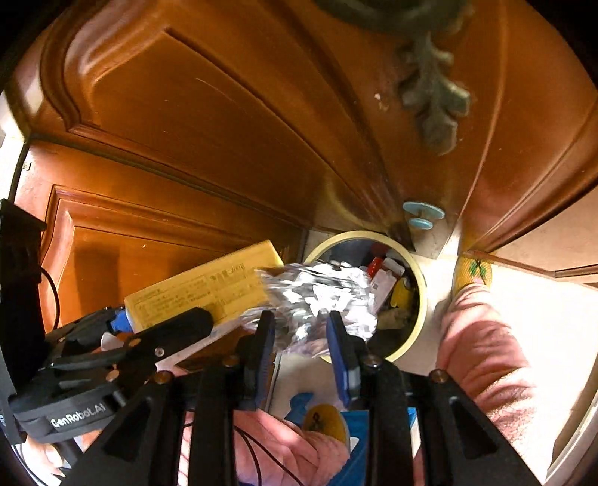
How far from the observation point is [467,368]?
0.237m

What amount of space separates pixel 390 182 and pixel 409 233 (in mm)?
171

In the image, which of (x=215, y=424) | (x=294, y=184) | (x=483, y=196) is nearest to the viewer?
(x=215, y=424)

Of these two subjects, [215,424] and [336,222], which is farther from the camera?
[336,222]

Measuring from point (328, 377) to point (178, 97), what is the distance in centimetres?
70.5

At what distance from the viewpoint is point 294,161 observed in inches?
6.48

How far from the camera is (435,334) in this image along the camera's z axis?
18.86 inches

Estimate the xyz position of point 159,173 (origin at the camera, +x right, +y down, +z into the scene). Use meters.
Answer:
(-0.205, -0.121, 0.270)

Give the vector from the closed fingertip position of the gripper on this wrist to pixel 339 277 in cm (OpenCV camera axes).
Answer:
(2.3, -2.4, 1.1)

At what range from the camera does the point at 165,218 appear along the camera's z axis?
302 mm

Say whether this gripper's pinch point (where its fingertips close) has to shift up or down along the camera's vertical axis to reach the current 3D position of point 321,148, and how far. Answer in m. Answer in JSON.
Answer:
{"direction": "up", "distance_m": 0.103}

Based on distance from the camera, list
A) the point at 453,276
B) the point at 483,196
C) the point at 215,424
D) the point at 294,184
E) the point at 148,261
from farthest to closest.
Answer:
the point at 453,276, the point at 148,261, the point at 294,184, the point at 483,196, the point at 215,424

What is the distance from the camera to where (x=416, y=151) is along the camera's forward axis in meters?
0.087

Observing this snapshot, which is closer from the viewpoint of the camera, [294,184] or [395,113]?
[395,113]

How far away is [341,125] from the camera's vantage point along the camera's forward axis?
0.094 metres

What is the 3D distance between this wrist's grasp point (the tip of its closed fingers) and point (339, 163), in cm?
10.4

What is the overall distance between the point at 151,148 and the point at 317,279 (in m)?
0.211

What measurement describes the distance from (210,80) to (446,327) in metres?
0.479

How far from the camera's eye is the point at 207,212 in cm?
36.8

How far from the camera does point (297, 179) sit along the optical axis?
0.687ft

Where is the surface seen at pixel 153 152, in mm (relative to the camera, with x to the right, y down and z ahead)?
(-159, -114, 191)

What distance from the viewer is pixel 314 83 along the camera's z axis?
6.8 cm

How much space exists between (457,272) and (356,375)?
0.516 metres

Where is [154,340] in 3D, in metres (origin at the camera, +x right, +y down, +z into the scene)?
(-0.071, 0.041, 0.090)

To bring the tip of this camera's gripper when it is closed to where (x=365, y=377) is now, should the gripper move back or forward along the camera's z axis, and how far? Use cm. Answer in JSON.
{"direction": "back", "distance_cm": 5.6}

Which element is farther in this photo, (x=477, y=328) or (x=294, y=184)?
(x=477, y=328)

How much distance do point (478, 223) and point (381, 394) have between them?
0.199m
